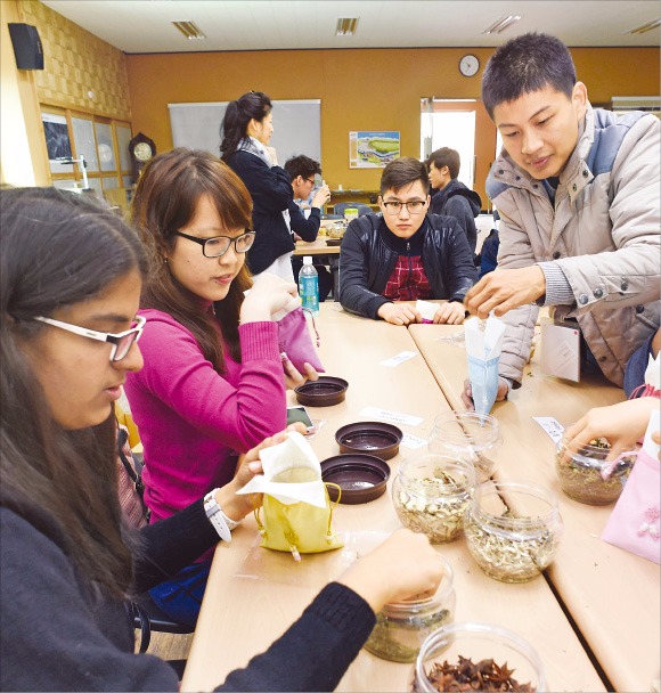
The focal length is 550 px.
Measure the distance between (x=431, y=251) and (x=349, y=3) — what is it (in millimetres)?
4653

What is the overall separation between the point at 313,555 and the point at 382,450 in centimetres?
34

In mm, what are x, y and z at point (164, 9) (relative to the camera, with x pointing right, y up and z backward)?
(-1828, 3713, -6078)

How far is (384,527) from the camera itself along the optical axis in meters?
1.04

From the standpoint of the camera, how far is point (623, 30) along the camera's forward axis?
7566 millimetres

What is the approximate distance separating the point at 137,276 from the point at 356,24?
741 centimetres

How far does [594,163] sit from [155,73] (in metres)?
8.52

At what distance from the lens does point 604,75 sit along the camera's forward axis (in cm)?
865

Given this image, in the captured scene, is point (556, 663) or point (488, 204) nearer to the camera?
point (556, 663)

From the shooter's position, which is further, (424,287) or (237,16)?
(237,16)

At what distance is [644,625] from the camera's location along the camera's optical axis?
77 cm

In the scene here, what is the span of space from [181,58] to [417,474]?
350 inches

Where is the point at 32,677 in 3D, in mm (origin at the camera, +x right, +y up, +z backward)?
(-290, -322, -536)

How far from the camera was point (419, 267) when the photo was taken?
2869 mm

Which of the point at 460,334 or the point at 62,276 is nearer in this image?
the point at 62,276

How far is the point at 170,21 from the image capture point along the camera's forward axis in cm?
656

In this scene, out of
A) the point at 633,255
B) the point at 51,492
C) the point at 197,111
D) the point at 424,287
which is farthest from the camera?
the point at 197,111

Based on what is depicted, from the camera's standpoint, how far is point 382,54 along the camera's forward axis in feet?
27.6

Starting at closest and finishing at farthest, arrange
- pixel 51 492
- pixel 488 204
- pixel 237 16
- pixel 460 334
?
1. pixel 51 492
2. pixel 460 334
3. pixel 237 16
4. pixel 488 204

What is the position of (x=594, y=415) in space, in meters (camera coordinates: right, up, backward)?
(0.50, -0.13, -1.04)

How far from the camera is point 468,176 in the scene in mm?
9430

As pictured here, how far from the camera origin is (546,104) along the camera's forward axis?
4.73 ft

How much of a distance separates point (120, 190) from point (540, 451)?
7901 millimetres
